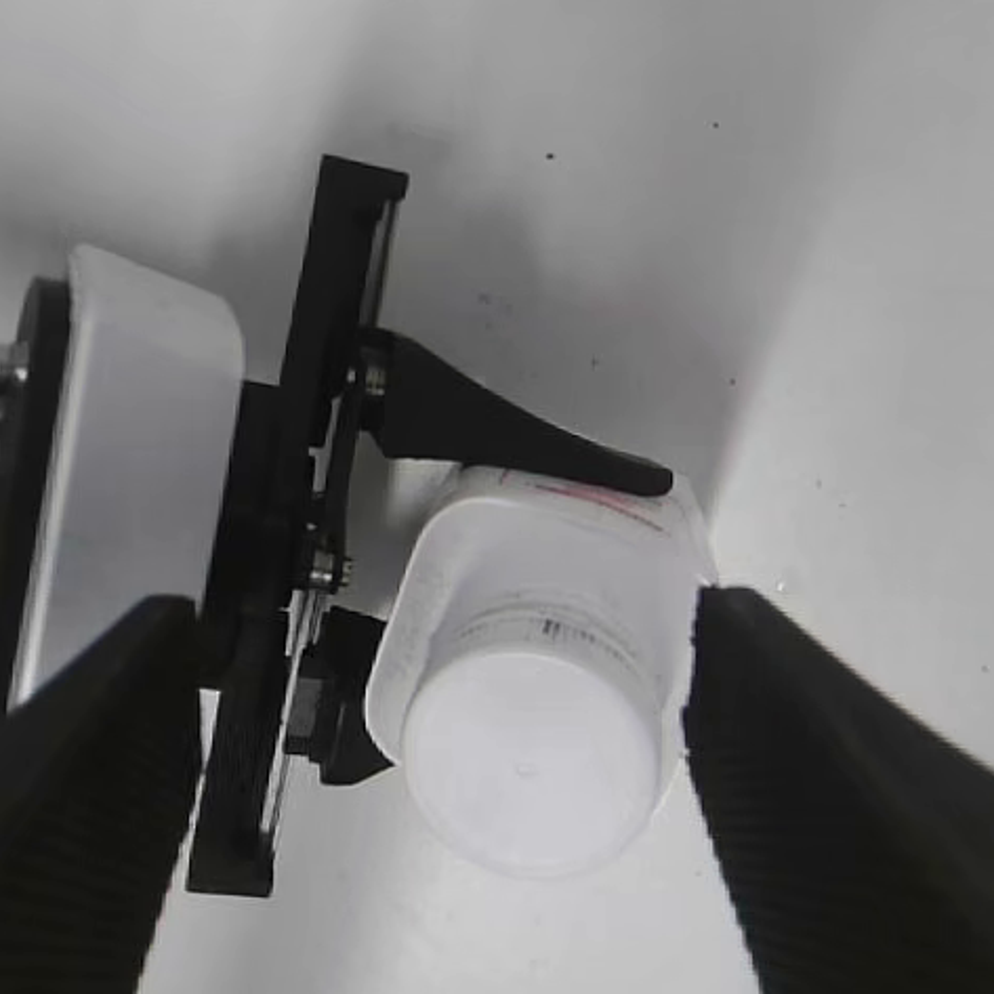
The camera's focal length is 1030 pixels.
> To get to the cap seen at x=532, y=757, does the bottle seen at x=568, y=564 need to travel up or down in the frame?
down
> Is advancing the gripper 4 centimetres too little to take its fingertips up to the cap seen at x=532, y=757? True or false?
false
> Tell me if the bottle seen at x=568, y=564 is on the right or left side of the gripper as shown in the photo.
right
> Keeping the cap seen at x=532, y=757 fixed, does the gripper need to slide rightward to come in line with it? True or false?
true
